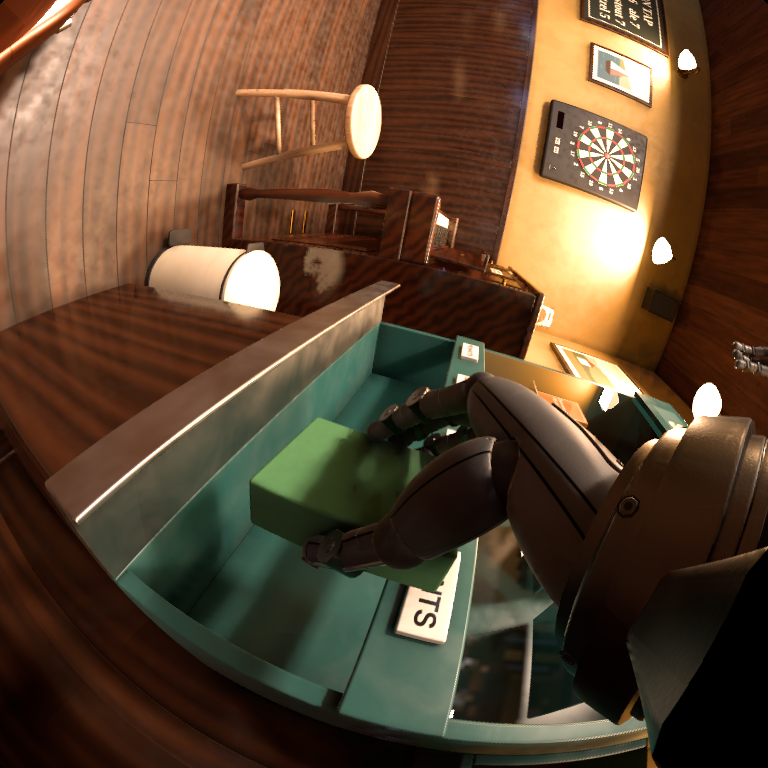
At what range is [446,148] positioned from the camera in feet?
5.052

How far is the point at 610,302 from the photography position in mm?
1651

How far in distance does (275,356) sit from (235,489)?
0.118 m

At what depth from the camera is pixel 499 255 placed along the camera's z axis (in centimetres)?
175.7

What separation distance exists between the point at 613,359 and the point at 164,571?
225.6 centimetres

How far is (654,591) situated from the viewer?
0.025 m

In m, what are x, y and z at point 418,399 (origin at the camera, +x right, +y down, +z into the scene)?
(0.016, 0.007, 0.148)

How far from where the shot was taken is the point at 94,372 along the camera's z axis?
31.4 cm

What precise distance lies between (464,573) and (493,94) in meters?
2.225

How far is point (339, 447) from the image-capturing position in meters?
0.162

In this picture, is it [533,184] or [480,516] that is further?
[533,184]

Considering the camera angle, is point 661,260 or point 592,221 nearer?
point 661,260

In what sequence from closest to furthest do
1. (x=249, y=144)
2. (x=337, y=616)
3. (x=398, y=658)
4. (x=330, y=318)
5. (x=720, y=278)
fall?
1. (x=398, y=658)
2. (x=337, y=616)
3. (x=330, y=318)
4. (x=249, y=144)
5. (x=720, y=278)

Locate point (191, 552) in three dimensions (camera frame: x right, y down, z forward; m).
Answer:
(-0.143, 0.125, 0.190)

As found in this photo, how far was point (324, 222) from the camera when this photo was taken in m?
1.762

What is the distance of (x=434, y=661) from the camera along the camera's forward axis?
4.53 inches

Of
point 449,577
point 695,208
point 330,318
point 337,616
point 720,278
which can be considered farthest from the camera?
point 695,208

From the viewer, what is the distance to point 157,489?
0.497 ft

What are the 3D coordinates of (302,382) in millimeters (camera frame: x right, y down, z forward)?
(-83, -2, 325)

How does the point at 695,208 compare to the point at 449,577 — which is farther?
the point at 695,208

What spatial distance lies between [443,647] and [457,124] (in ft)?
7.101

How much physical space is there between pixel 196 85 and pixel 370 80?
1.391 m

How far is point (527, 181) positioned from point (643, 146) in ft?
2.752
